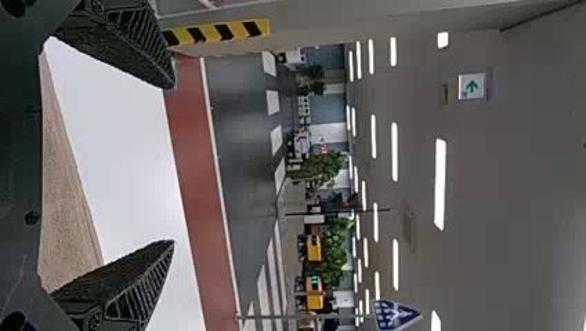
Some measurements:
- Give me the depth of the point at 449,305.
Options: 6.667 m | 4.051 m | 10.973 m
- 4.051 m
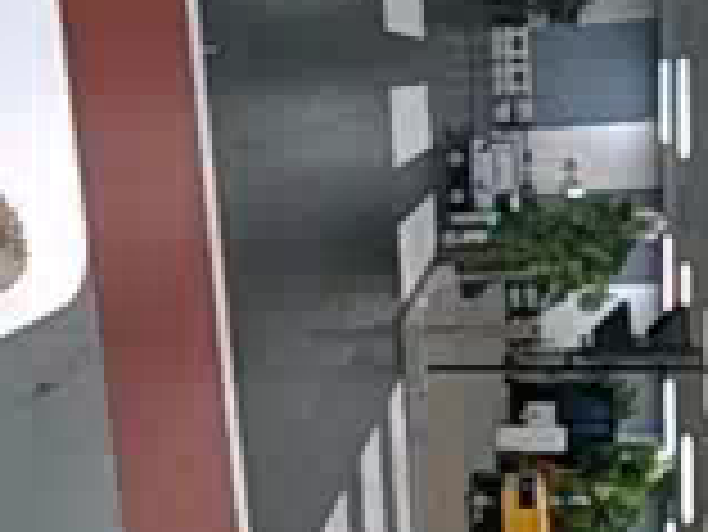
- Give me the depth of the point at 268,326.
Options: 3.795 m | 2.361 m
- 3.795 m
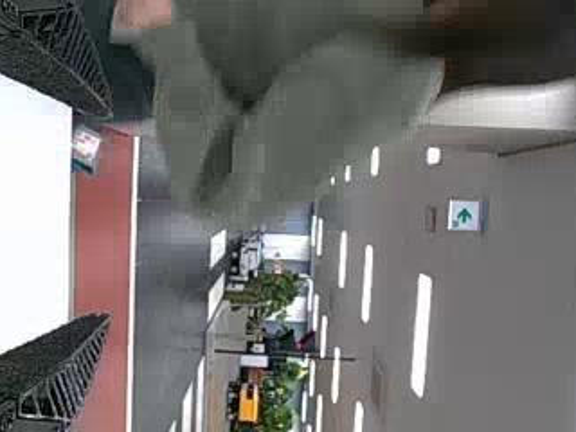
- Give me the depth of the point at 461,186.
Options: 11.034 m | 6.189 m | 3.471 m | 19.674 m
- 3.471 m
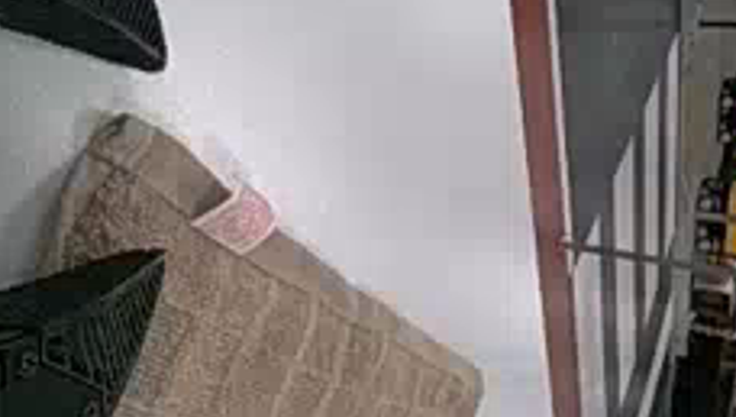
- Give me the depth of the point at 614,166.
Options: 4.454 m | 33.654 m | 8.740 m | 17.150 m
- 4.454 m
